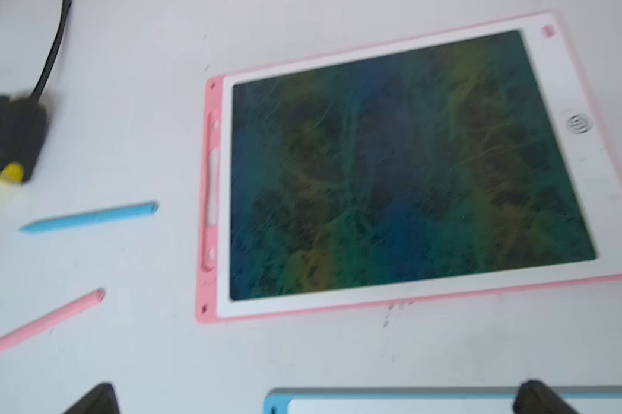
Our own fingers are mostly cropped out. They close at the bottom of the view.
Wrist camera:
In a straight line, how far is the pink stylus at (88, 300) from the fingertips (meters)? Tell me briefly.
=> Around 0.26 meters, I'd say.
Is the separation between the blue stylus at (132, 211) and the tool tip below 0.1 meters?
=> no
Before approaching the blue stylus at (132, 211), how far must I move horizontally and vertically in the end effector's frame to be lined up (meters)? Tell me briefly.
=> Shift 0.14 meters left and 0.07 meters down.
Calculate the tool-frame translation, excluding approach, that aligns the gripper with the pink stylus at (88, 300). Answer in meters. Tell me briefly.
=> Move the gripper 0.16 meters left and 0.11 meters down.
